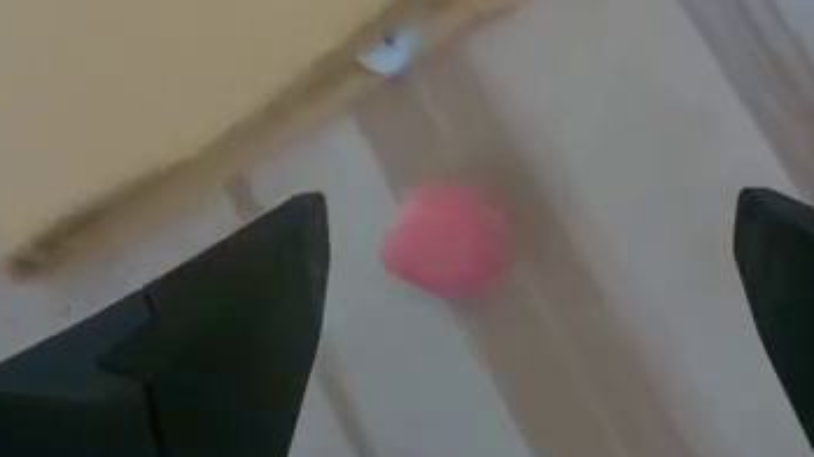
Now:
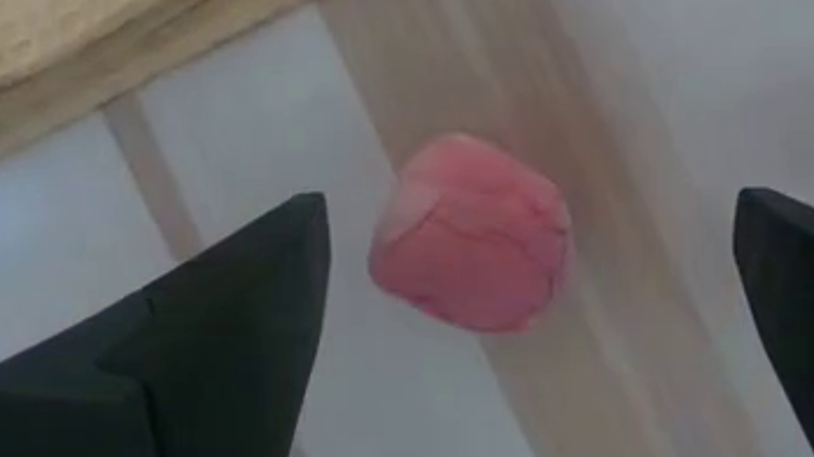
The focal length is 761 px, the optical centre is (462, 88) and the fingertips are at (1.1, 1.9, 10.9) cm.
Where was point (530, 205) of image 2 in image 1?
[484, 224]
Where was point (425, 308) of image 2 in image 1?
[414, 283]
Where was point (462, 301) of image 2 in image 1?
[434, 273]
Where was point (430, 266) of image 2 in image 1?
[414, 253]
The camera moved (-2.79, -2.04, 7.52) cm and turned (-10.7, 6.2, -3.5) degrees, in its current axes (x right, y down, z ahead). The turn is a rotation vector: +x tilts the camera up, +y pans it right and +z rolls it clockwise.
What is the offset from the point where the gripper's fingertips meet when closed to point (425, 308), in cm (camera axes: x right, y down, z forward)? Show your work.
Match in image 1: (414, 283)
Lens distortion: small
Without the rotation = (414, 283) rotated by (10.7, -6.2, 3.5) degrees = (325, 133)
Disparity in y = 133 - 308 = -175 px
Pixels from centre = 133 - 88 = 45 px
Depth = (focal length × move down - pixels from centre × move ahead) / disparity = (761 × (-2.04) - 45 × 7.52) / (-175) = (-1552.44 - 338.4) / (-175) = -1890.84 / (-175) = 10.8 cm
Right of the camera = (x - centre x) × depth / focal length = (425 - 462) × 10.8 / 761 = -0.5 cm
Down from the camera = (y - centre y) × depth / focal length = (308 - 88) × 10.8 / 761 = 3.1 cm
Offset = (right, down, depth) - fingertips = (-0.5, 3.1, 10.8) - (1.1, 1.9, 10.9) = (-1.6, 1.2, -0.1) cm
Between the fingers? maybe
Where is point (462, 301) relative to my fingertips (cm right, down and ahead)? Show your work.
Match in image 1: (434, 273)
Lens distortion: small
Without the rotation = (434, 273) rotated by (10.7, -6.2, 3.5) degrees = (346, 124)
Disparity in y = 124 - 301 = -177 px
Pixels from centre = 124 - 88 = 36 px
Depth = (focal length × move down - pixels from centre × move ahead) / disparity = (761 × (-2.04) - 36 × 7.52) / (-177) = (-1552.44 - 270.72) / (-177) = -1823.16 / (-177) = 10.3 cm
Right of the camera = (x - centre x) × depth / focal length = (462 - 462) × 10.3 / 761 = 0.0 cm
Down from the camera = (y - centre y) × depth / focal length = (301 - 88) × 10.3 / 761 = 2.9 cm
Offset = (right, down, depth) - fingertips = (0.0, 2.9, 10.3) - (1.1, 1.9, 10.9) = (-1.1, 1.0, -0.6) cm
Between the fingers? yes
